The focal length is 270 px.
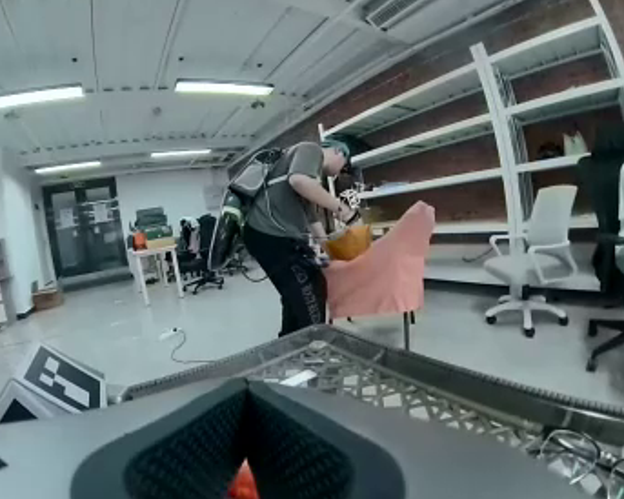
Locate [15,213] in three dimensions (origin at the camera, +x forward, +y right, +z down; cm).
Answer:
(246.4, -410.4, -47.3)

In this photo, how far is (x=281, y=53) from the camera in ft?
8.281

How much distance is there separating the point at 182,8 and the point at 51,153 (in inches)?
136.41

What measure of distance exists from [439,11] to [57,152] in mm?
5257

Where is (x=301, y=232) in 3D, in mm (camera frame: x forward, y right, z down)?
(1283, -49, -80)

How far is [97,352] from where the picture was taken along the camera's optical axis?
1702 millimetres

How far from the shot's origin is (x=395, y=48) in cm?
249.0

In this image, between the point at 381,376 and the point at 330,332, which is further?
the point at 330,332

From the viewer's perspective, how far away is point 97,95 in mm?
2169

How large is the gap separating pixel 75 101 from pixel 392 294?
139.85 inches

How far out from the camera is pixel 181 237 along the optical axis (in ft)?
13.955

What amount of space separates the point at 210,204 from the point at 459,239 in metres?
3.852

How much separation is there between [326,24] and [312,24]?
259mm

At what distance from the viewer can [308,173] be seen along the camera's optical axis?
4.010ft

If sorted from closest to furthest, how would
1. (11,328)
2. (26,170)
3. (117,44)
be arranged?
(117,44)
(11,328)
(26,170)

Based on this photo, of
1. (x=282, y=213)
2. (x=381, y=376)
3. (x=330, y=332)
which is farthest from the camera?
(x=282, y=213)

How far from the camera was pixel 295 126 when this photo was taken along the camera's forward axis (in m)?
4.033

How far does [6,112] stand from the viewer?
1.521m

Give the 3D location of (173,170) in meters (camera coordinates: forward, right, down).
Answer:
(4.291, -2.389, -1.405)

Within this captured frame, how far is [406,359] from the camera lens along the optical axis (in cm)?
39.5

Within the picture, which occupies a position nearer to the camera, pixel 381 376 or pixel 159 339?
pixel 381 376

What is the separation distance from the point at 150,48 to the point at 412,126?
104.05 inches

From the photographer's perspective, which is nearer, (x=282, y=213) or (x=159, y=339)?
(x=282, y=213)
